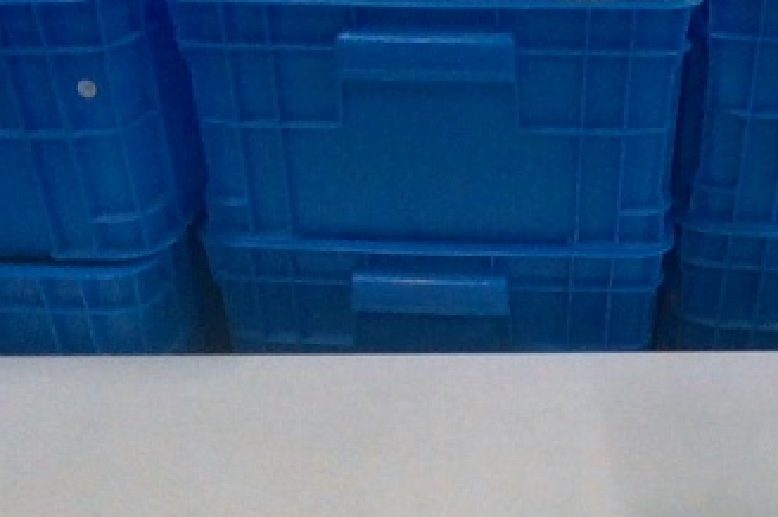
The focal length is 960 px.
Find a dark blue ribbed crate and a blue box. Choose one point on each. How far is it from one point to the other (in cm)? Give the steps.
Dark blue ribbed crate: at (297, 295), depth: about 65.2 cm
Blue box: at (504, 112), depth: about 58.2 cm
Offset in the image plane: about 17.7 cm
Depth offset = 65.2 - 58.2 = 7.0 cm
Total distance = sqrt(offset in the image plane^2 + depth offset^2) = sqrt(17.7^2 + 7.0^2) = 19.0 cm
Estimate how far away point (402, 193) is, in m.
0.614
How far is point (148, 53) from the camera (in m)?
0.564
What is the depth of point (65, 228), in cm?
58.3
